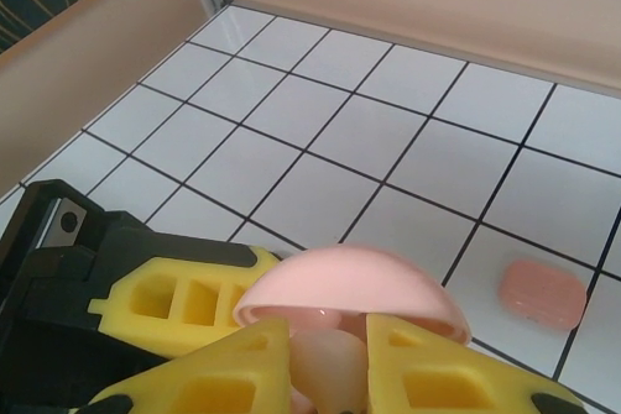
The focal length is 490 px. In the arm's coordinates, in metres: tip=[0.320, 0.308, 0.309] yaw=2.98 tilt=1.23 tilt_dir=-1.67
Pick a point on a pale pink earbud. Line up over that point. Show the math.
Pale pink earbud: pixel (328, 363)
Going straight down, the gripper lands at: (329, 344)
Offset right in the image ≈ 0.001 m
Offset up in the image ≈ -0.006 m
Image right, in the arm's axes = (cos(yaw), sin(yaw)) = (cos(2.98), sin(2.98)) = (-0.987, 0.161)
Image up, in the arm's axes = (-sin(yaw), cos(yaw)) = (-0.161, -0.987)
Move = offset right * image right + offset up * image up = 0.001 * (-0.987, 0.161) + (-0.006) * (-0.161, -0.987) = (0.000, 0.006) m
Target = tip + move = (0.320, 0.308) + (0.000, 0.006) = (0.320, 0.314) m
Length of the move = sqrt(0.000^2 + 0.006^2) = 0.006 m
Lined up to begin with (within 0.02 m)? 0.006 < 0.02, so yes
